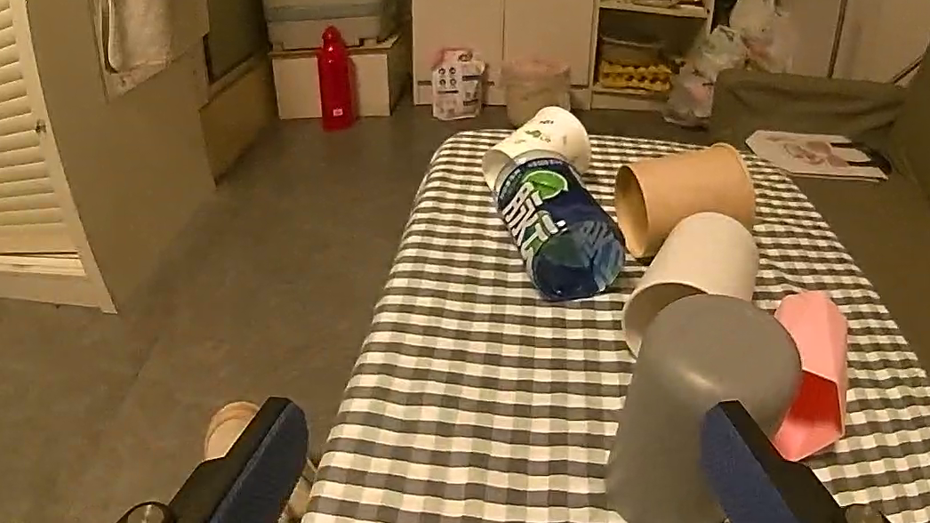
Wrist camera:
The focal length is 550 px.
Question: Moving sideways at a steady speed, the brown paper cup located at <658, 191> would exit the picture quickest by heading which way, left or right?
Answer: right

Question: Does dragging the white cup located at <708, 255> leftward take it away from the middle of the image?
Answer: no

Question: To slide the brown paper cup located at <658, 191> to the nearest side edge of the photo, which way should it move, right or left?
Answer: right

